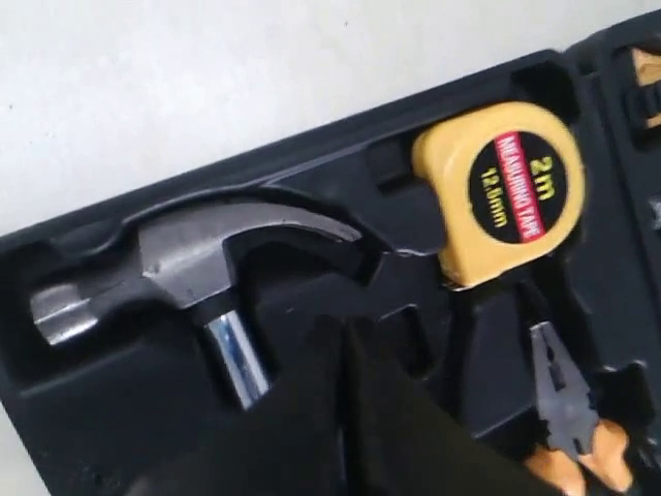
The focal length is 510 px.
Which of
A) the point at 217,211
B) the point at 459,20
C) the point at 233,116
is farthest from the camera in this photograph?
the point at 459,20

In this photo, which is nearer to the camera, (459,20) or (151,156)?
(151,156)

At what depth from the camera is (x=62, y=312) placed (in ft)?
0.477

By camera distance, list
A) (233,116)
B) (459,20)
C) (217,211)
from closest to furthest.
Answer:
1. (217,211)
2. (233,116)
3. (459,20)

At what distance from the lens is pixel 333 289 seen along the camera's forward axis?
172 millimetres

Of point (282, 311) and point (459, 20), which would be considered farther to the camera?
point (459, 20)

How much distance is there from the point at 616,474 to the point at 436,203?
147 millimetres

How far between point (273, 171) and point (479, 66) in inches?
4.07

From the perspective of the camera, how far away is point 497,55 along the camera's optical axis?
209 millimetres

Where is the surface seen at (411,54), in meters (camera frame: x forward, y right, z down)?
(0.198, 0.032, -0.067)

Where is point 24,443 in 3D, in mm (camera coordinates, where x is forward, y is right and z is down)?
(142, -84, 60)

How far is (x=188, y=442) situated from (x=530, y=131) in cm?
15.3

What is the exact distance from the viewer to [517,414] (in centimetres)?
19.4

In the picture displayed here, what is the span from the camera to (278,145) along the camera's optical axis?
0.160 metres

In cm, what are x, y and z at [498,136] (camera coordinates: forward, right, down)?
(17.8, 5.8, -3.1)

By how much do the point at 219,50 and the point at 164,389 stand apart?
0.369ft

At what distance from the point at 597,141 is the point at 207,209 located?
0.483ft

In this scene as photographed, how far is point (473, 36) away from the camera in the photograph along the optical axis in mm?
206

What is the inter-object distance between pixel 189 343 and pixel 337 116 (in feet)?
0.314

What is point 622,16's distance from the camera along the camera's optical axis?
22.5cm

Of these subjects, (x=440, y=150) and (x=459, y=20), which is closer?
(x=440, y=150)

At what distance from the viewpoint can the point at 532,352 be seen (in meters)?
0.204

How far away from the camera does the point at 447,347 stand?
194 mm
